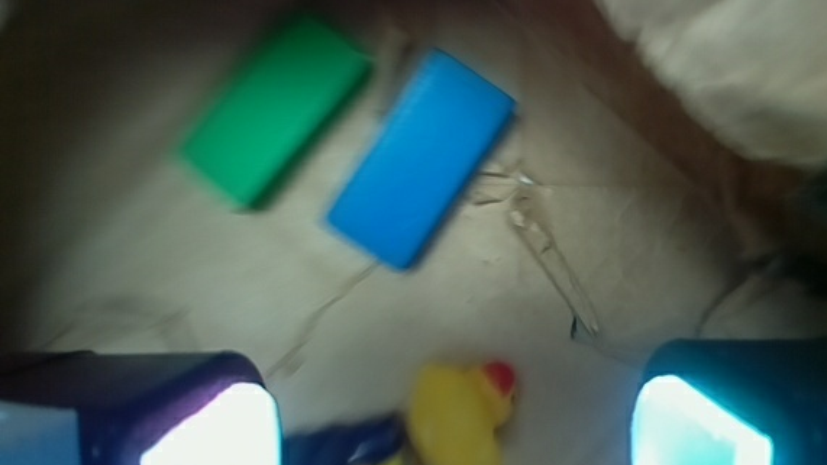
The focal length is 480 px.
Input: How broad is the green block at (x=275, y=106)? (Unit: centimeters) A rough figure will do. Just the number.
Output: 3
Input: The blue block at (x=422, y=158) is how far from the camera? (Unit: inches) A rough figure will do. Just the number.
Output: 5
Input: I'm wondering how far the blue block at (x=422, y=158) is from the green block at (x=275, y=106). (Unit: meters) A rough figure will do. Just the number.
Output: 0.05
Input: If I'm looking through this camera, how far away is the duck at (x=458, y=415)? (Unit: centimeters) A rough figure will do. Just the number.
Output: 14
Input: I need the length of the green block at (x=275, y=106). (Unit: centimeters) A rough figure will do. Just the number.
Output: 6
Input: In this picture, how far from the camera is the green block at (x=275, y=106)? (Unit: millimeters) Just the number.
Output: 144
